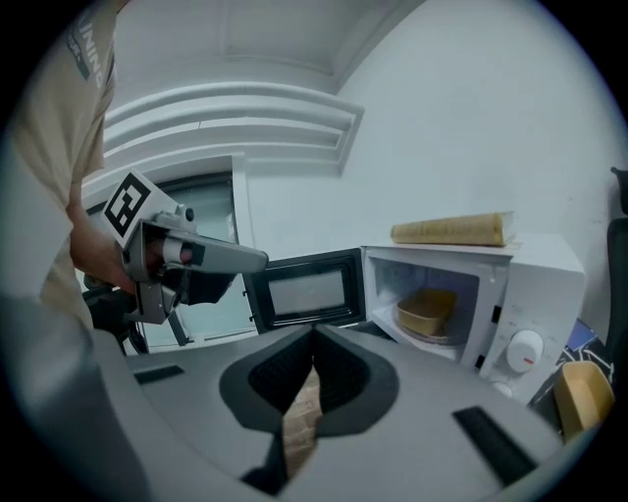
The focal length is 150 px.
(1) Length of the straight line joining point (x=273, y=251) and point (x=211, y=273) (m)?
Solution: Roughly 1.126 metres
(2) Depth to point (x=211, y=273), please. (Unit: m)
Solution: Roughly 0.129 metres
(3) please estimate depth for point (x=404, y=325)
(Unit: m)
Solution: Roughly 0.303 metres
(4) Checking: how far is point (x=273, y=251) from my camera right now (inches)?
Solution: Roughly 48.2 inches
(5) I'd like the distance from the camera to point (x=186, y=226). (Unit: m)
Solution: Roughly 0.146 metres
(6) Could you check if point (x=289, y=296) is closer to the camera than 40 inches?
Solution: Yes
